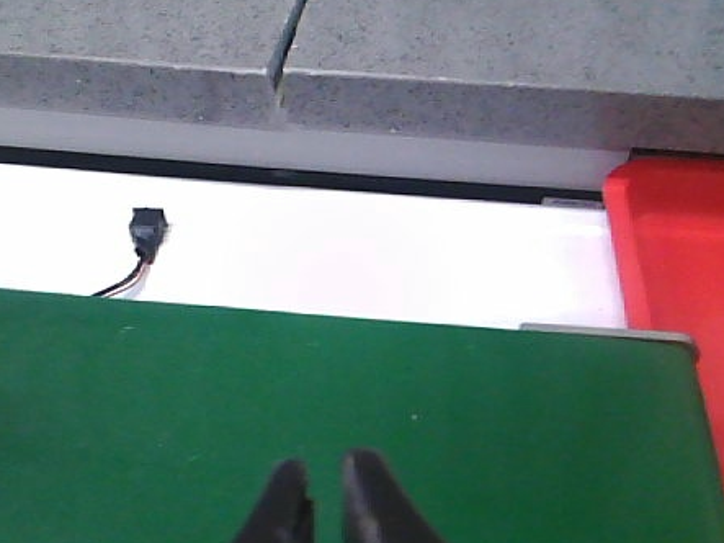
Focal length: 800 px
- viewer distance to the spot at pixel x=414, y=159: 21.5 in
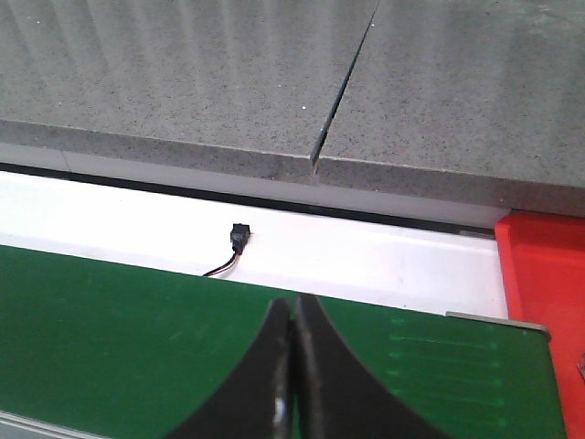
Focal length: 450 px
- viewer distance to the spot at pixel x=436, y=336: 14.1 in
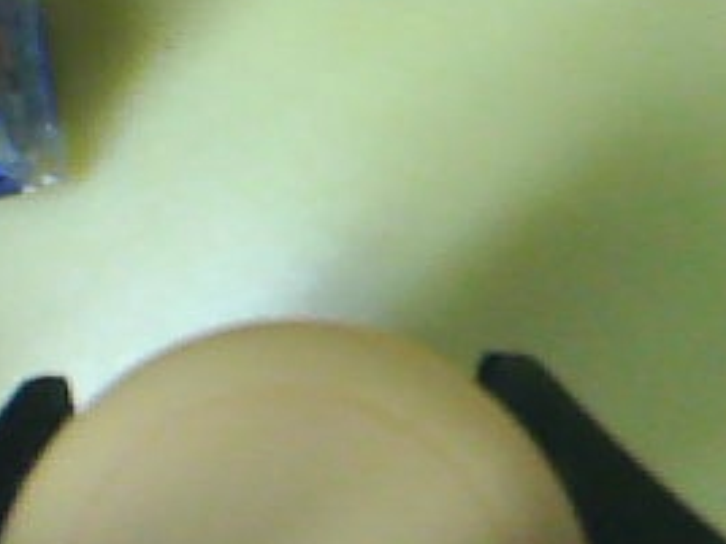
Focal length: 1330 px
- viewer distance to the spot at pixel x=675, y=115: 6.9 in
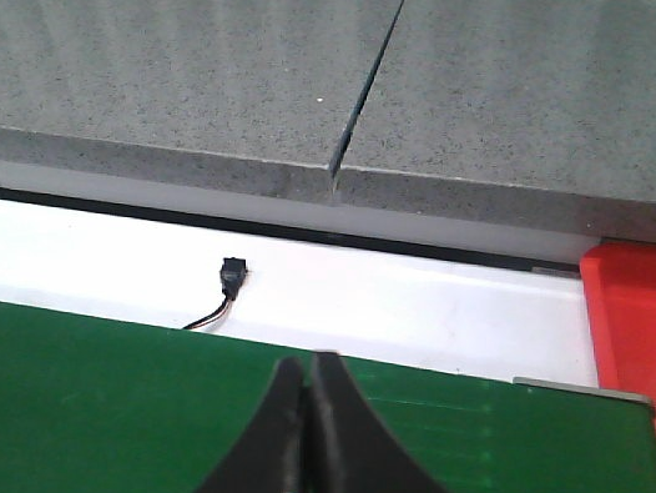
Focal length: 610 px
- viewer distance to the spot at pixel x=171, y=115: 22.3 in
